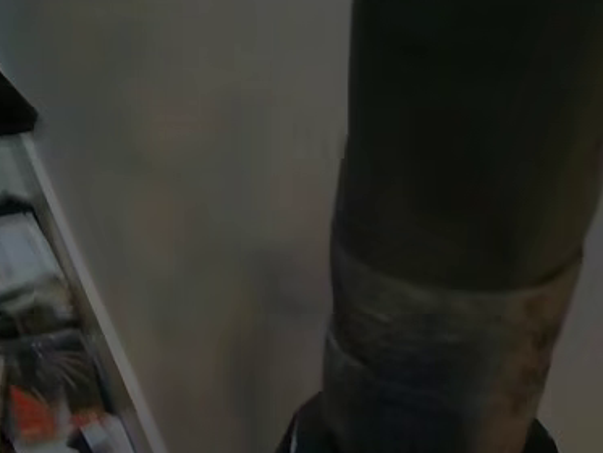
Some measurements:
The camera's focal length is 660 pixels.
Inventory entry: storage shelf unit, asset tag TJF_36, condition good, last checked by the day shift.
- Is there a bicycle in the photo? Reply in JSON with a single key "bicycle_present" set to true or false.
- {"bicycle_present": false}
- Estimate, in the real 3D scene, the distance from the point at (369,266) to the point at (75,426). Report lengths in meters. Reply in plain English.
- Between the point at (369,266) and the point at (75,426), the distance is 0.805 metres.
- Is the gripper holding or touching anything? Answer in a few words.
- Possibly a thick, dark cylindrical object; unclear.
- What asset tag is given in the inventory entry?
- The asset tag is TJF_36.
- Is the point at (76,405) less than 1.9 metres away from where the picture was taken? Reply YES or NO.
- YES
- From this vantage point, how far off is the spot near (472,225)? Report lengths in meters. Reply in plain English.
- The picture puts the spot near (472,225) at a depth of 0.059 metres.
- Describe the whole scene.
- The photo is dim and blurry, with a thick, dark, column-like shape filling much of the right side in front of a plain greyish surface. Along the left edge, past a pale slanted strip, there is a jumble of items, including something orange-red and some whitish pieces.
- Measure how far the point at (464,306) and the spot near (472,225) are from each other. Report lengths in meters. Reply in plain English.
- Straight-line distance, the point at (464,306) to the spot near (472,225): 0.008 metres.
